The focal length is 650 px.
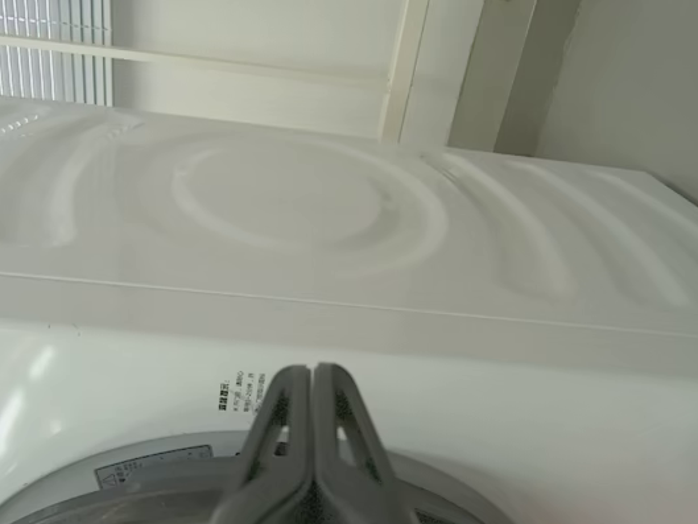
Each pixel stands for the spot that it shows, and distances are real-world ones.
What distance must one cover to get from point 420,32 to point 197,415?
905mm

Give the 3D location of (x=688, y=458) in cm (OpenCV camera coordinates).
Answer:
(21.9, 12.8, 43.2)

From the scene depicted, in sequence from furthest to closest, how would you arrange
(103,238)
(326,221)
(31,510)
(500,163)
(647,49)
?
(647,49), (500,163), (326,221), (103,238), (31,510)

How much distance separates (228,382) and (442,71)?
0.970m

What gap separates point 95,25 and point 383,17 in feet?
1.687

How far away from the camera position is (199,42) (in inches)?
45.41

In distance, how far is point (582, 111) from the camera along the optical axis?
102.2 centimetres

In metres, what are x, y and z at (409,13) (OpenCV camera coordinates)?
(0.100, -0.415, 1.100)

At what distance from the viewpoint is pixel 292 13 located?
45.11 inches

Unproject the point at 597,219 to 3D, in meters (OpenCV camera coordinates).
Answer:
(0.224, -0.038, 0.609)

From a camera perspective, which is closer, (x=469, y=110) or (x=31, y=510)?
(x=31, y=510)

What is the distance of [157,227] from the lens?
465 mm

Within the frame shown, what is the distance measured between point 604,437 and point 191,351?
0.263 m

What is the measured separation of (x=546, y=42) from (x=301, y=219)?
0.711 metres

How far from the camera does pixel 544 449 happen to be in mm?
418

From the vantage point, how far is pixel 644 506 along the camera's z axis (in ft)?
1.476

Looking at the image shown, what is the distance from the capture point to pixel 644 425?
0.416m

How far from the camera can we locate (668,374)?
15.88 inches

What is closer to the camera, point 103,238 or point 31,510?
point 31,510

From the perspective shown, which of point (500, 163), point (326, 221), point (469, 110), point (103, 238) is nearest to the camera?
point (103, 238)

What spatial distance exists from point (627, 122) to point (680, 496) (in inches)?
23.26

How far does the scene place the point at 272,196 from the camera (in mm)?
550

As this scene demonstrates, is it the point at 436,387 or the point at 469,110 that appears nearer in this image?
the point at 436,387
